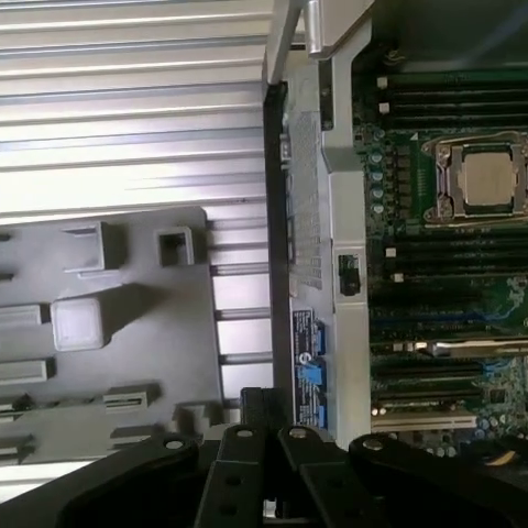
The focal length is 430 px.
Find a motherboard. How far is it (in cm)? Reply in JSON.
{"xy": [473, 153], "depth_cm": 35.3}
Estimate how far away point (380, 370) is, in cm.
36.1
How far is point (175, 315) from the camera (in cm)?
37.4
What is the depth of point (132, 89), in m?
0.378
